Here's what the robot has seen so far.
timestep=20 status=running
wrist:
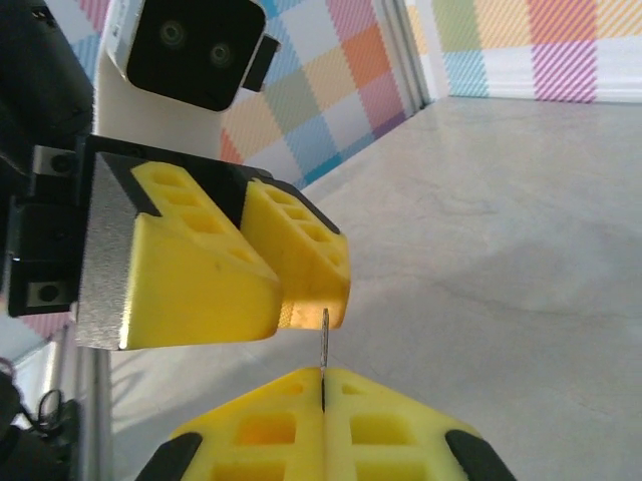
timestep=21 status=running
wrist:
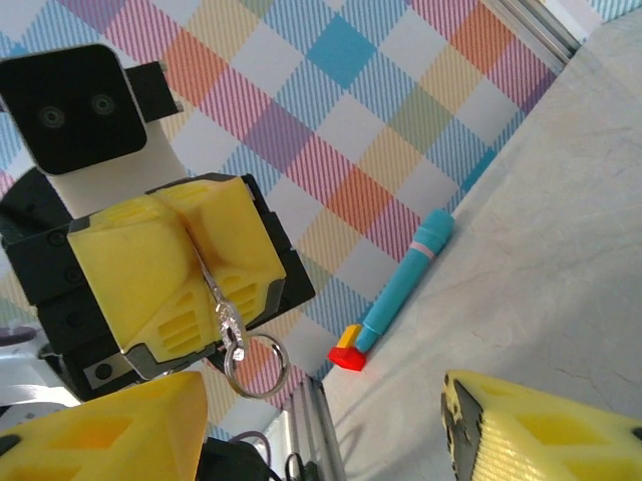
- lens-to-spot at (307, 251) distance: 68 centimeters
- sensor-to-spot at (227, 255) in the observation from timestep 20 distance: 9 centimeters
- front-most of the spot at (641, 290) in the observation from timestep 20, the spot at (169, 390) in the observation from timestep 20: The spot at (641, 290) in the observation from timestep 20
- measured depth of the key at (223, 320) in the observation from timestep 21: 10 centimeters
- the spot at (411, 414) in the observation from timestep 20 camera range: 7 centimeters
